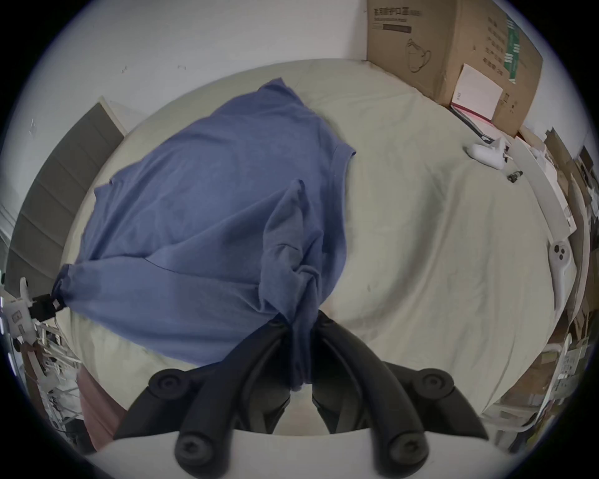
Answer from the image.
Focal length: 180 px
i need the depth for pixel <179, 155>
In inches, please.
Around 9.4 inches.

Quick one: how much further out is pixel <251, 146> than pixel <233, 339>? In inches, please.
Close to 3.6 inches.

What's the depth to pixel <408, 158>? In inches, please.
7.2 inches.

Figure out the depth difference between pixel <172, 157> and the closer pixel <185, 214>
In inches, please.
By about 2.2 inches.

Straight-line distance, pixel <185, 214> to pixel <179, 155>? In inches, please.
It's about 5.7 inches.

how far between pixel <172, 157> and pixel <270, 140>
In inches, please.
7.4 inches or so.

